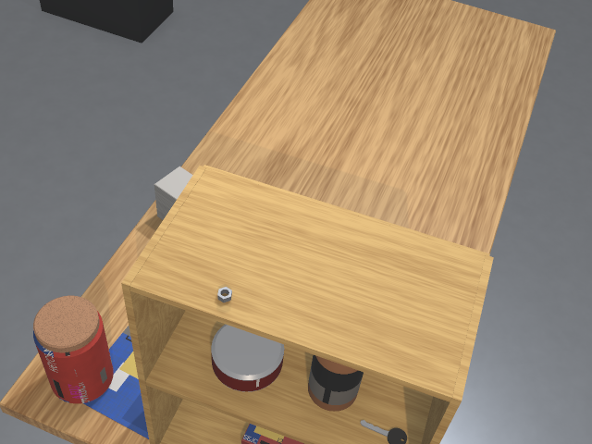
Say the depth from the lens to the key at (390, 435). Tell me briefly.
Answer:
Somewhere near 816 mm.
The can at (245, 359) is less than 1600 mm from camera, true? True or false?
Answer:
true
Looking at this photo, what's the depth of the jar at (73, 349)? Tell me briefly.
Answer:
The depth is 925 mm.
